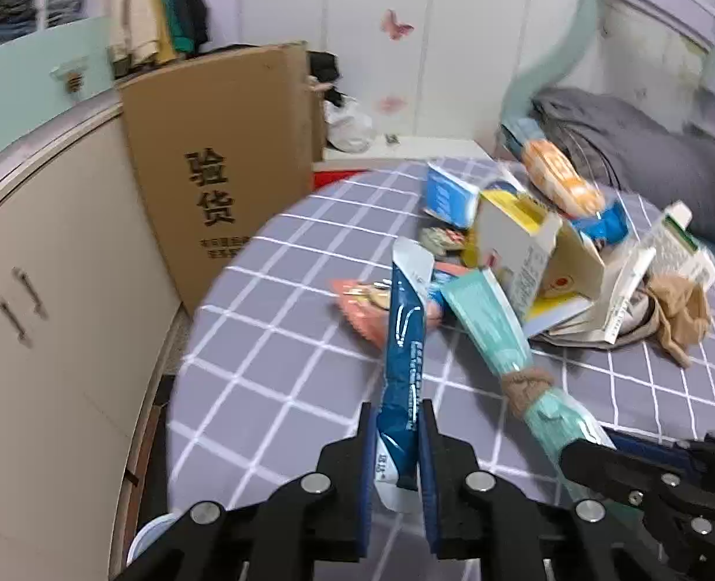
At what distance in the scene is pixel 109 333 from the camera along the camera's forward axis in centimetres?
73.1

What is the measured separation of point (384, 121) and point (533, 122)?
2.059 ft

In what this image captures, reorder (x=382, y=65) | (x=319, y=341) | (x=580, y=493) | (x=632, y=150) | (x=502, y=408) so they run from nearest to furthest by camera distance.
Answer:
(x=580, y=493) → (x=502, y=408) → (x=319, y=341) → (x=632, y=150) → (x=382, y=65)

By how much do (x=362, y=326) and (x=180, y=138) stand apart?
2.678 feet

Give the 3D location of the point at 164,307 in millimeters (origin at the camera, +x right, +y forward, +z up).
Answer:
(-613, 1019, -42)

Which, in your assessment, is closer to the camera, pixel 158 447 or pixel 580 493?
pixel 580 493

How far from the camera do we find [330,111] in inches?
46.46

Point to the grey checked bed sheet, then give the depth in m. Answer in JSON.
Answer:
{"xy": [285, 353], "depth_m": 0.189}

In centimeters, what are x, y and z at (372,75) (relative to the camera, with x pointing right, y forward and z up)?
(3.8, 127.7, 87.9)

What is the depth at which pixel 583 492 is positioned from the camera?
10.6 cm

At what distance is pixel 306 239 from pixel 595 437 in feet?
0.750

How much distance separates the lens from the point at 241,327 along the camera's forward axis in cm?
20.4

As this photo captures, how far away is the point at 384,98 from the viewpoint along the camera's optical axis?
1345 millimetres

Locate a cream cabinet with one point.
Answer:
(39,312)

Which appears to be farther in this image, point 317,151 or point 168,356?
point 317,151

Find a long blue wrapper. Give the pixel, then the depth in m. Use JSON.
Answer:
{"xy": [404, 330], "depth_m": 0.129}

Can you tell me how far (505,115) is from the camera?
4.418ft

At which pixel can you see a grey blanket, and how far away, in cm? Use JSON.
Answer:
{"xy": [652, 161], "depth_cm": 80.3}

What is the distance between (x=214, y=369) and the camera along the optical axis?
0.182 meters

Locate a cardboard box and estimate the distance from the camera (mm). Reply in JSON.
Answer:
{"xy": [215, 165], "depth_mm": 808}

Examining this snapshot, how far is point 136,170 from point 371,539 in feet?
3.268

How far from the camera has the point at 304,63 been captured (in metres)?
0.849
